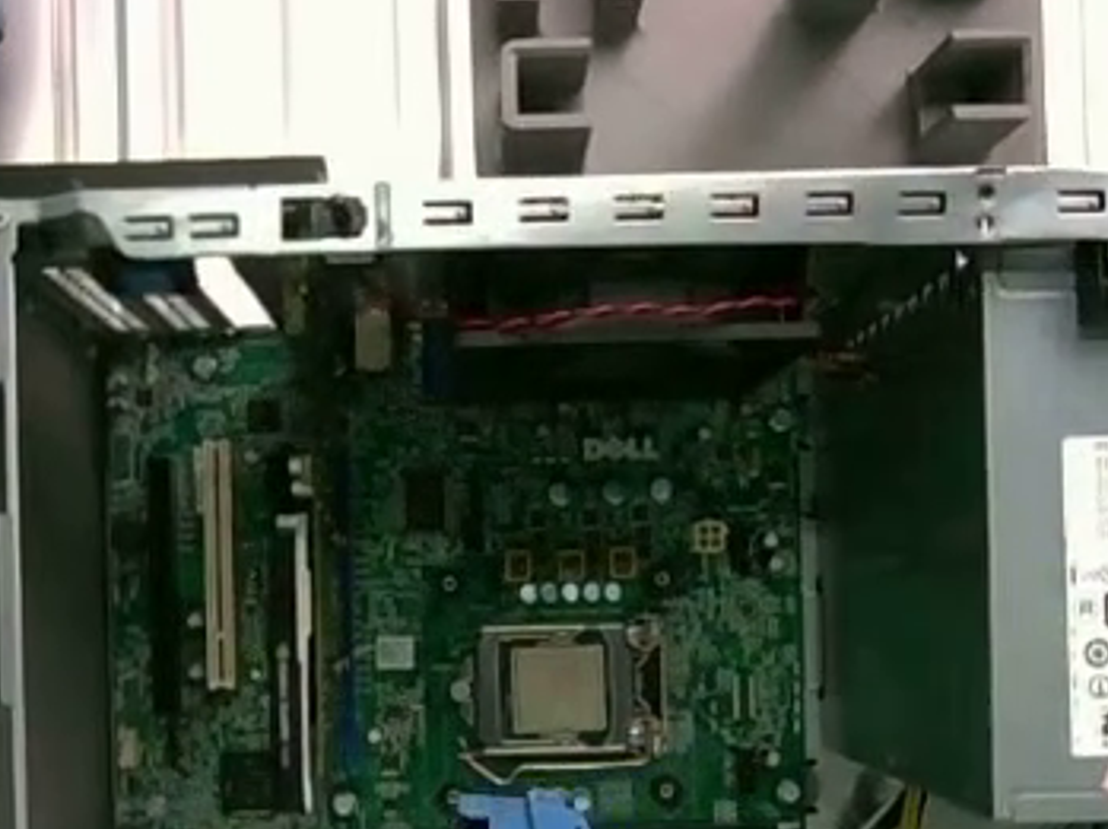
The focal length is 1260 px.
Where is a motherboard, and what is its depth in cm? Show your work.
Pixel: (506, 624)
Opposite edges: (116, 652), (805, 641)
Apparent size = sqrt((805 - 116)^2 + (652 - 641)^2) = 689 px
Physical size ≈ 24.2 cm
Depth = focal length * physical size / apparent size = 1260 * 24.2 / 689 = 44.3 cm
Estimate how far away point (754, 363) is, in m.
0.343
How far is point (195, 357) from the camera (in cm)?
44.1
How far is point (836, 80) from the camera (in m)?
0.454
